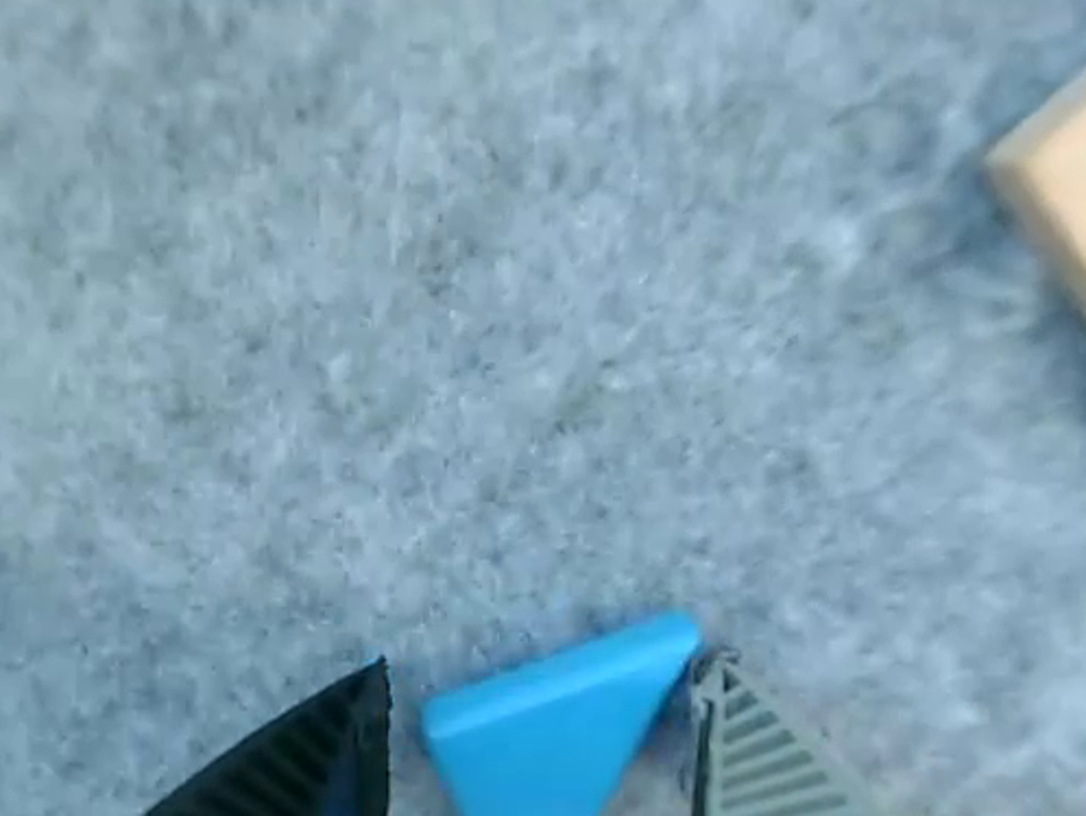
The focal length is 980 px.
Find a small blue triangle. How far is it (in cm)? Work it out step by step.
Pixel: (537, 749)
Opposite edges: (456, 689), (619, 782)
Size in the image = sqrt((619 - 456)**2 + (782 - 689)**2) = 188 px
Real size ~ 2.2 cm
Depth = focal length * real size / size in the image = 980 * 2.2 / 188 = 11.5 cm
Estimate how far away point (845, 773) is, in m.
0.097
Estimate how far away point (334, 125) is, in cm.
9.9
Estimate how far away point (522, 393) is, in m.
0.108
